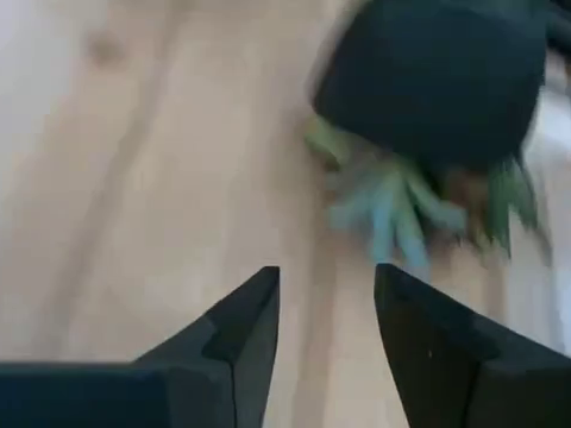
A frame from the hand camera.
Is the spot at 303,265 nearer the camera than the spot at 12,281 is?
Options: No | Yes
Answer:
No
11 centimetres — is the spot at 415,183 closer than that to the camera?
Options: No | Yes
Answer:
No
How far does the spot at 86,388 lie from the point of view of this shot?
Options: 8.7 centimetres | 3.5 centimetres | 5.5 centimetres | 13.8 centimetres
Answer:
3.5 centimetres
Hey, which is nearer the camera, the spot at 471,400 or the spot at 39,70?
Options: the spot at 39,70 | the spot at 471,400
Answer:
the spot at 471,400
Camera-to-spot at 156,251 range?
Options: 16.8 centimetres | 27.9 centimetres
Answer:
16.8 centimetres
